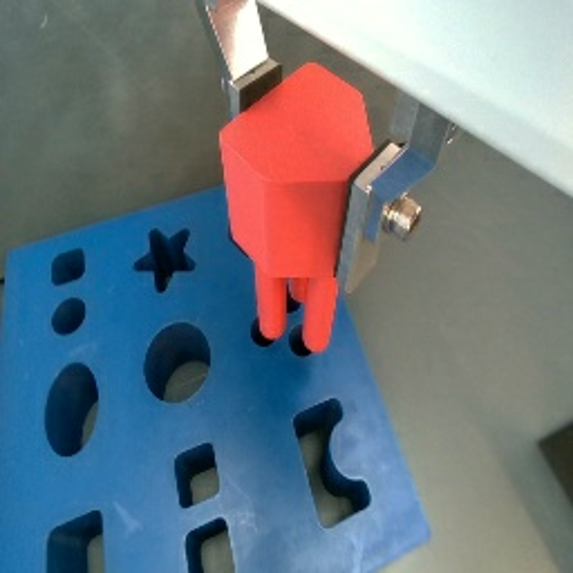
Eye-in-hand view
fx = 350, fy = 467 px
(1) Find the depth of pixel (x=410, y=417). Use cm. Reply in plain English.
Solution: 26.8 cm from the camera.
(2) Checking: how far is pixel (x=310, y=86) from pixel (x=547, y=258) in cm? Reply in plain English.
Solution: Approximately 31.0 cm.
(3) Pixel (x=464, y=285) from pixel (x=435, y=392), distance in cm? Reply in plain English.
Solution: About 8.9 cm, straight-line.
(4) Camera-to-pixel (x=464, y=285) range in cm? Reply in plain English.
Solution: 31.9 cm or so.
(5) Between pixel (x=553, y=213) and pixel (x=410, y=417), how far is it in cm? Reply in plain English.
Solution: I'd say 24.2 cm.
(6) Which of pixel (x=310, y=86) and pixel (x=435, y=392) is at the front, depth-wise? Reply in plain English.
Solution: Pixel (x=310, y=86) is closer.
(7) Give me the depth of pixel (x=215, y=421). Use cm. Reply in plain English.
Solution: Approximately 21.4 cm.
